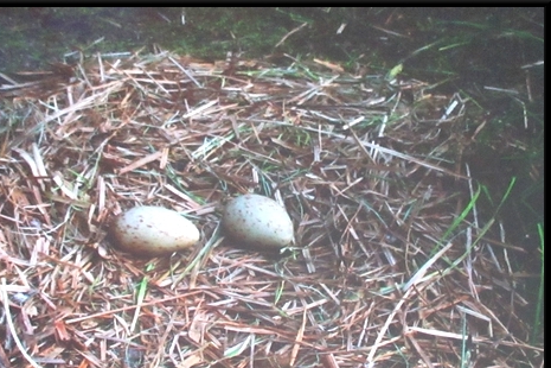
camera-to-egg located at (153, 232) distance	38.6 in
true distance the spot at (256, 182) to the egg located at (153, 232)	5.4 in
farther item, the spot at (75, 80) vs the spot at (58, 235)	the spot at (75, 80)
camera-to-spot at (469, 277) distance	37.5 in
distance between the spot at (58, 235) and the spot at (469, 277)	15.0 in
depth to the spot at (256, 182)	41.6 in
